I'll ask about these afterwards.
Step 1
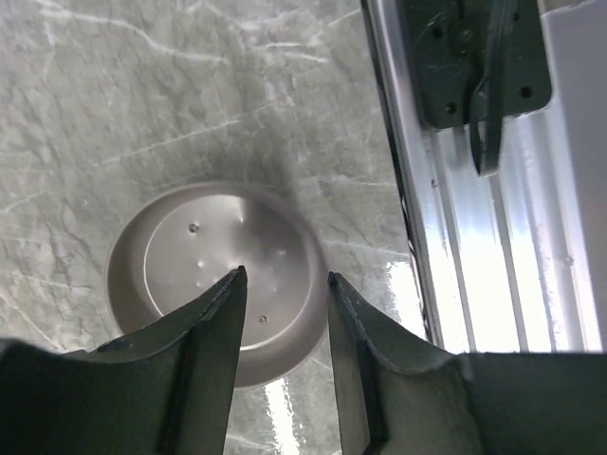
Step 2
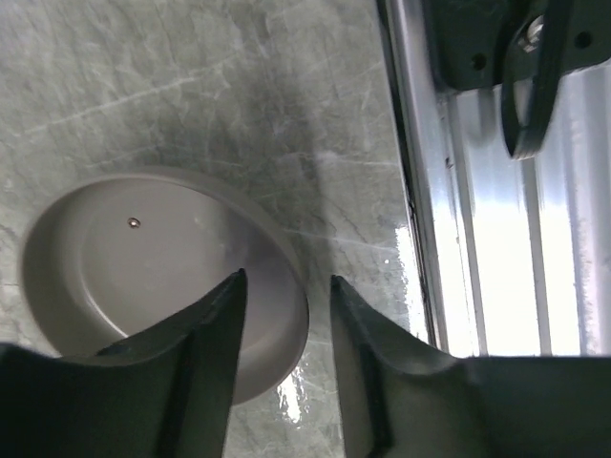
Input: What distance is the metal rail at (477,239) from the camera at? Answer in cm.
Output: 16.8 centimetres.
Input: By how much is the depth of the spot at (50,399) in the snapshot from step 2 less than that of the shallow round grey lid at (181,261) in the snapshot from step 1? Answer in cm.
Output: 17.1 centimetres.
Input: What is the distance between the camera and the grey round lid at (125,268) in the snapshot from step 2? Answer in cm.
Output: 16.5 centimetres.
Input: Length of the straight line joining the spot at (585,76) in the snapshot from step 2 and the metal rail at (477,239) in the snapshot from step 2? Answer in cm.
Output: 7.9 centimetres.
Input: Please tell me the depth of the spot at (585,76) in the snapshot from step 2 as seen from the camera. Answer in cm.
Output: 15.2 centimetres.
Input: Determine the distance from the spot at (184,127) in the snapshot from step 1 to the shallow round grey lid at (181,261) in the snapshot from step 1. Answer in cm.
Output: 7.6 centimetres.
